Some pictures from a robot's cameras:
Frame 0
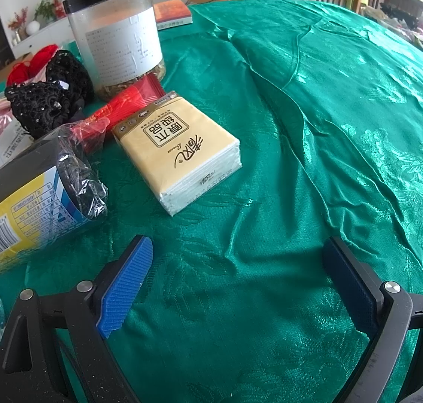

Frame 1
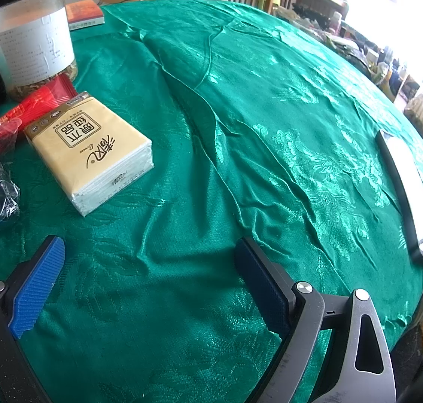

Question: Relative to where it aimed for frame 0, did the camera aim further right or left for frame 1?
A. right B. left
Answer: A.

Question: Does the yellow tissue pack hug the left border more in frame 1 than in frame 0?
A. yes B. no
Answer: A.

